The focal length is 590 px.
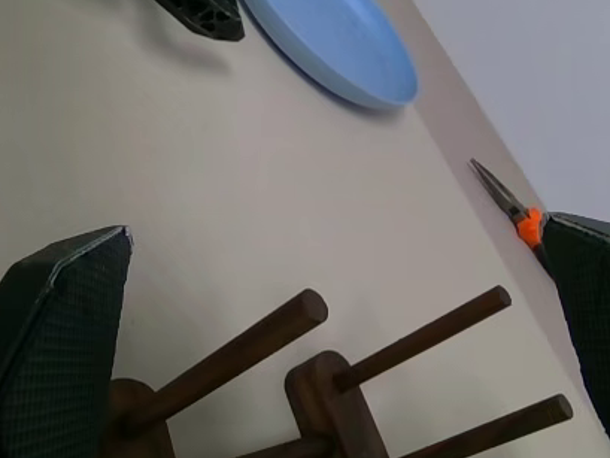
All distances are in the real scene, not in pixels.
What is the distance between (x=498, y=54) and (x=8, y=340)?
68.7cm

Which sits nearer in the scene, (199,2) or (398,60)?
(199,2)

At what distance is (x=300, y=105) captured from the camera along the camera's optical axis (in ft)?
1.245

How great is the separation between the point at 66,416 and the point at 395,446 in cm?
21.8

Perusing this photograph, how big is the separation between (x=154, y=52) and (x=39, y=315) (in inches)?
10.21

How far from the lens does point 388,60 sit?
0.493 metres

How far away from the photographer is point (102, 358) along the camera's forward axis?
8.6cm

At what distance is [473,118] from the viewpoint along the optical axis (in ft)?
2.079

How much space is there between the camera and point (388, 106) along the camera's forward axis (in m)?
0.440

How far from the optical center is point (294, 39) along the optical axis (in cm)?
37.8

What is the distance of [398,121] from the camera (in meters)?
0.477

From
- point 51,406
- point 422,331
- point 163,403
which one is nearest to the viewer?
point 51,406

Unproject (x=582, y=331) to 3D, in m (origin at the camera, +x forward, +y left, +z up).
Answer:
(0.089, -0.041, -0.015)

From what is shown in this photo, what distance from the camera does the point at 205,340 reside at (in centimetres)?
22.5

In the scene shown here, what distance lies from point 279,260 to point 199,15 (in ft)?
0.418

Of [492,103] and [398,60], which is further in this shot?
[492,103]

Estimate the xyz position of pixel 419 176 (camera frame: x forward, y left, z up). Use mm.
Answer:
(446, -86, 39)

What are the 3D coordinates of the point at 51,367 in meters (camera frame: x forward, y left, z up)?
(0.068, 0.030, -0.016)

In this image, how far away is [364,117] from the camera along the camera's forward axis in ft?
1.431

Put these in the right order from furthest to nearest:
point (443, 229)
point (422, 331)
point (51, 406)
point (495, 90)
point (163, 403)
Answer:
point (495, 90)
point (443, 229)
point (422, 331)
point (163, 403)
point (51, 406)

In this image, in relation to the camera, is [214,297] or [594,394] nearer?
[594,394]

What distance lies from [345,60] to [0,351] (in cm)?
42.1

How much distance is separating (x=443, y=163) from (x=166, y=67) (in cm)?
27.0
